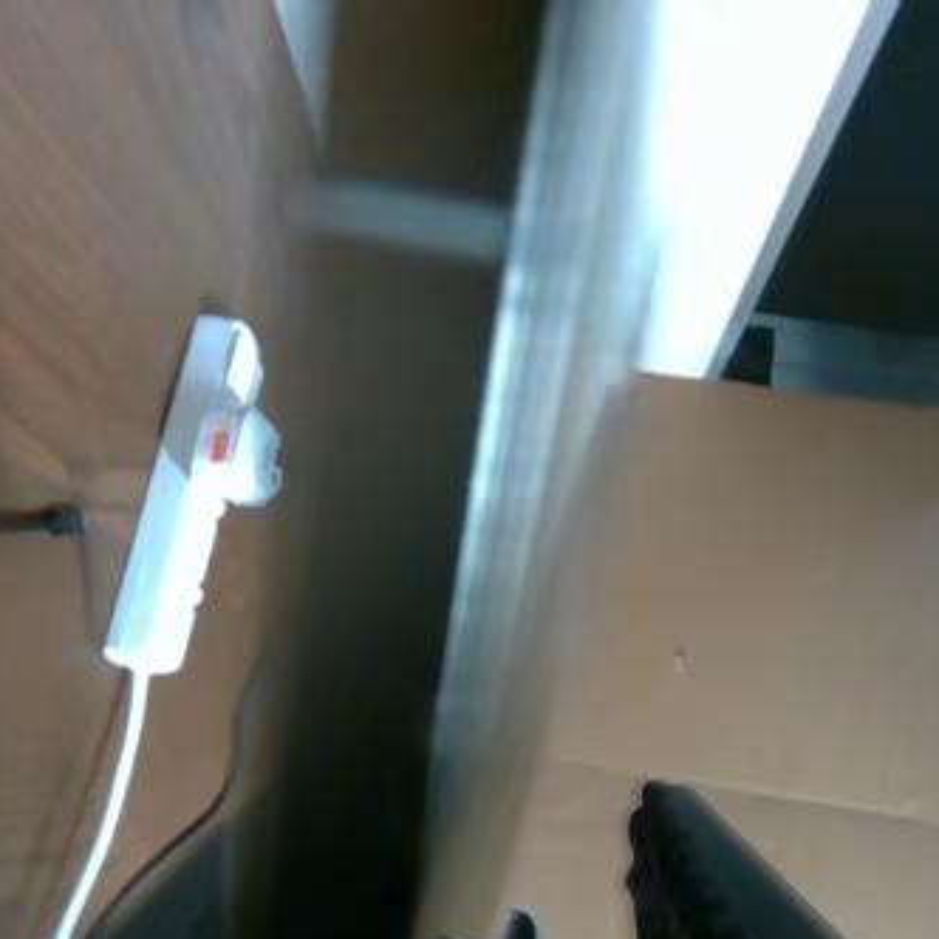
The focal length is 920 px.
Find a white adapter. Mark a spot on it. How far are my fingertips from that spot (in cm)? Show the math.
Where the fingertips would meet: at (467, 835), depth ~ 9.5 cm
White adapter: at (222, 442), depth ~ 50.5 cm
Forward = object depth - fingertip depth = 50.5 - 9.5 = 41.0 cm
Right of the fingertips ~ -13.9 cm
Down from the fingertips ~ -7.1 cm
Straight-line distance = sqrt(forward**2 + right**2 + down**2) = sqrt(41.0**2 + (-13.9)**2 + (-7.1)**2) = 43.9 cm
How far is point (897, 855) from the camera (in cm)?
81.4
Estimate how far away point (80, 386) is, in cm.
42.4
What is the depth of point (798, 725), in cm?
85.1
